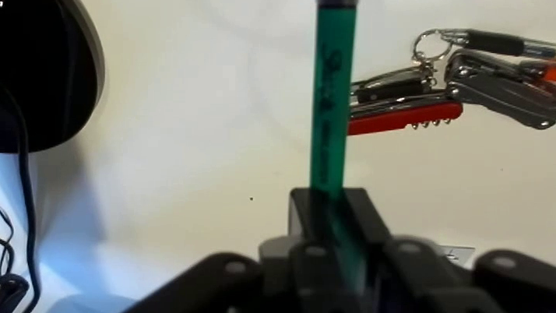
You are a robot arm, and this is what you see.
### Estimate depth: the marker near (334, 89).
Approx. 152 mm.

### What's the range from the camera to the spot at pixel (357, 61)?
Approx. 409 mm.

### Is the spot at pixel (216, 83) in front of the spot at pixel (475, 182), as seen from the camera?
Yep.

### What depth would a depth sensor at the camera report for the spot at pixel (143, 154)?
Approx. 483 mm.

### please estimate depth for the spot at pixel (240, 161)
Approx. 493 mm.

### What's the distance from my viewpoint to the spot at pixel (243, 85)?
Approx. 424 mm.

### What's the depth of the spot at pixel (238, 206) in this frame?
Approx. 543 mm.

